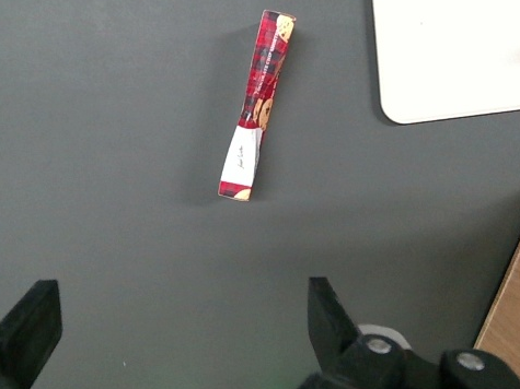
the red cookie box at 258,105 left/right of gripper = right
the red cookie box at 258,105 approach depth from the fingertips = 37 centimeters
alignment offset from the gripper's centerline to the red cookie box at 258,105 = 7 centimeters to the right; 4 centimeters up
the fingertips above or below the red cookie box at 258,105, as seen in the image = below
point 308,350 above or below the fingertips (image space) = below
